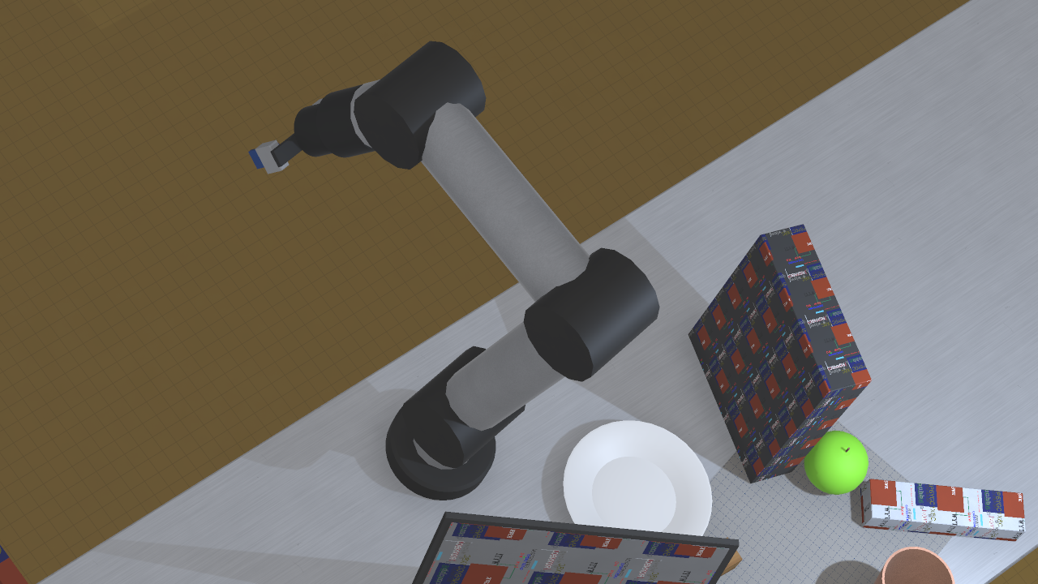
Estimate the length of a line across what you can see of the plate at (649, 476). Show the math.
Real span ≈ 17.8 cm
Edge pixels: (565, 468), (709, 482)
Span in the image = √((709 − 565)² + (482 − 468)²) = 145 px
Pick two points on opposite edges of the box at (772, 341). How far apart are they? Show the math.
Real span ≈ 23.4 cm
Edge pixels: (740, 263), (816, 443)
Span in the image = √((816 − 740)² + (443 − 263)²) = 195 px
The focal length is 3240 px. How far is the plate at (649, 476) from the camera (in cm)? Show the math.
Distance = focal length × real span / span in the image = 3240 × 17.8 / 145 = 397.7 cm
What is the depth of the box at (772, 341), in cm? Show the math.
Distance = focal length × real span / span in the image = 3240 × 23.4 / 195 = 388.8 cm
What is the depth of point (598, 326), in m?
3.330
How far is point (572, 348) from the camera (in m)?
3.344
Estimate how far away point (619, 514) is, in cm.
385.3
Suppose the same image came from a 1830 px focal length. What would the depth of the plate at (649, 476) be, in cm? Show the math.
Distance = focal length × real span / span in the image = 1830 × 17.8 / 145 = 224.6 cm
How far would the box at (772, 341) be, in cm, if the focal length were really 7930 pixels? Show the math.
Distance = focal length × real span / span in the image = 7930 × 23.4 / 195 = 951.6 cm
